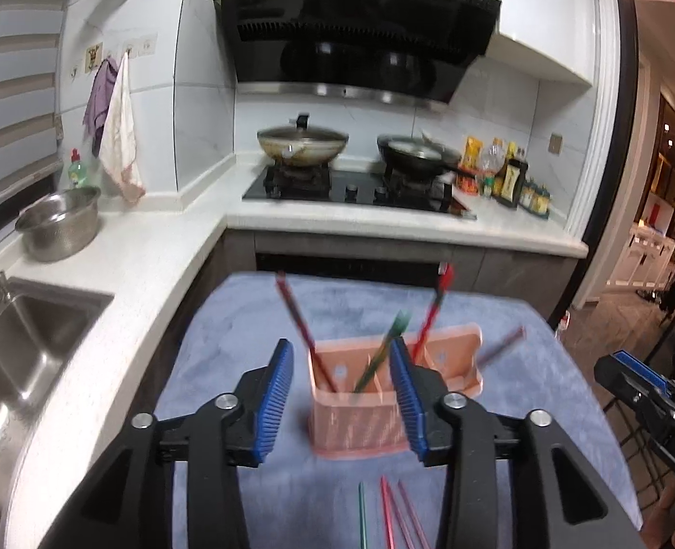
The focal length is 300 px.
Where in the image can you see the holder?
[363,429]

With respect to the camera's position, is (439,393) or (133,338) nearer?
(439,393)

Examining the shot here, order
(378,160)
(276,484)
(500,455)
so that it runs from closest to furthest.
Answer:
(500,455), (276,484), (378,160)

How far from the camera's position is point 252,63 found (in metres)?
0.89

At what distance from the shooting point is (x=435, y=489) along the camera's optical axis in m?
0.27

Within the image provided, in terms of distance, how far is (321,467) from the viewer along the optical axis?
0.954 ft

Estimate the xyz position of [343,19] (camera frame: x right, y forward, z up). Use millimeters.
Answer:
(19, 674, 801)

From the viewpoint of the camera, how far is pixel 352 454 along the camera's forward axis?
30.4 cm

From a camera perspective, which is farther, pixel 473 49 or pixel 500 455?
pixel 473 49

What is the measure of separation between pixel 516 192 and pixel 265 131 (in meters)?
1.02

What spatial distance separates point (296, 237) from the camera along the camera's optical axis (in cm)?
80.3

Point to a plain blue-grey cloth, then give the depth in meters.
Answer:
(531, 363), 0.429 meters

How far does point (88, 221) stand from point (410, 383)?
0.78 metres

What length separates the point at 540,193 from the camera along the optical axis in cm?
103.9

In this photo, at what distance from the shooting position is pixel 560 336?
1.30 metres

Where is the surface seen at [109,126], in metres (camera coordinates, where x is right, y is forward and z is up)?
(-0.605, 0.531, 0.386)

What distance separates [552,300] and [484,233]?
568 mm

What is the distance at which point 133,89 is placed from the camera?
0.53 meters

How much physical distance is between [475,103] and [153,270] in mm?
1415
